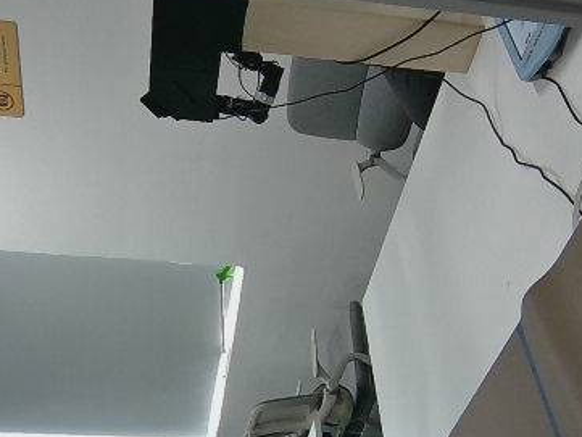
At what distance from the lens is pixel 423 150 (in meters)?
1.511

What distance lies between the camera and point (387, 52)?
127.8 cm

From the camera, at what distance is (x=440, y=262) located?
4.468 feet

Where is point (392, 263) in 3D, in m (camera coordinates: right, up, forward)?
(0.223, -0.099, 1.647)

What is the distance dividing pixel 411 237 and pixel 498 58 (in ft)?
1.508

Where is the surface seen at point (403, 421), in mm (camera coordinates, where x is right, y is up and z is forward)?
(224, -404, 1485)

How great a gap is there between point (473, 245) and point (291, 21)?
47.3 centimetres

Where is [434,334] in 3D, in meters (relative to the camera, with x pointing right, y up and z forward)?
(0.259, -0.210, 1.358)

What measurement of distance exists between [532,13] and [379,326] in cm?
123.5

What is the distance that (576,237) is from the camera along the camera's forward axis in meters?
0.728

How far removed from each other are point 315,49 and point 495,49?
29.1cm

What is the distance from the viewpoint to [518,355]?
32.46 inches

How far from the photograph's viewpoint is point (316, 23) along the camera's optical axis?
1.238m

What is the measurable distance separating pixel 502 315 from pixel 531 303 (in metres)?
0.320

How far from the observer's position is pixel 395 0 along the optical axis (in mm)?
519

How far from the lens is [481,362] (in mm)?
1156

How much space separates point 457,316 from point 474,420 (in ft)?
1.165

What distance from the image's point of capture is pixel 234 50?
1.257 m
